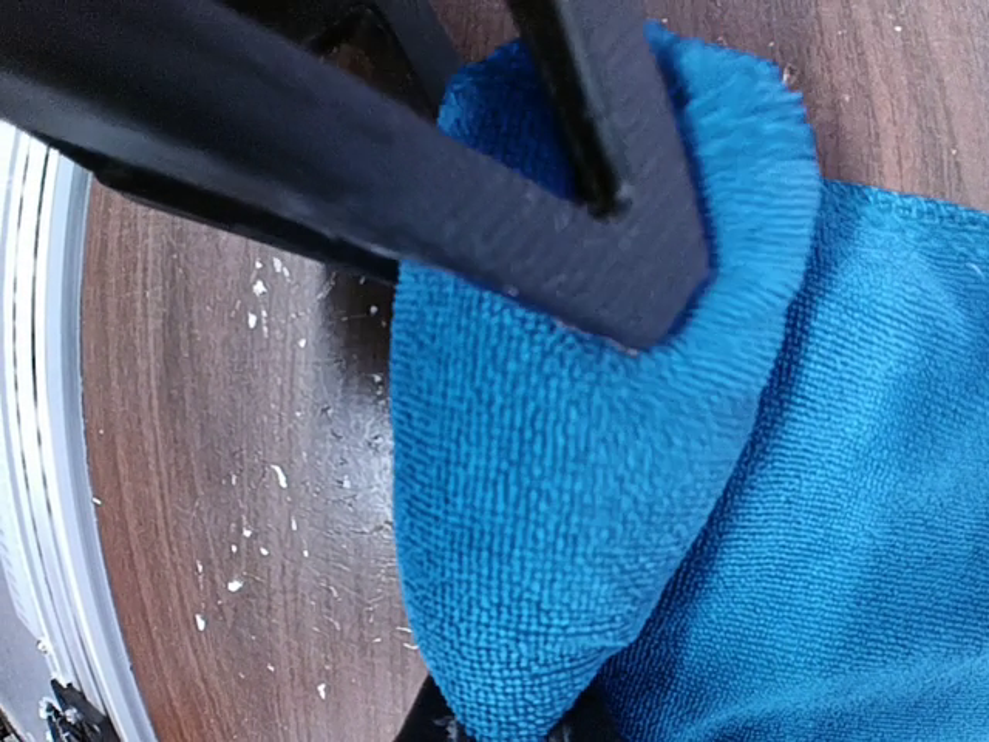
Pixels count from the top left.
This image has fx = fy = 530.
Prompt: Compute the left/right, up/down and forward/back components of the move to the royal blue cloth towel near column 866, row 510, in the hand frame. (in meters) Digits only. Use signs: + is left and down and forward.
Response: [-0.064, -0.032, -0.002]

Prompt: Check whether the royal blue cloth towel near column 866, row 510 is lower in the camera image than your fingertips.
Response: no

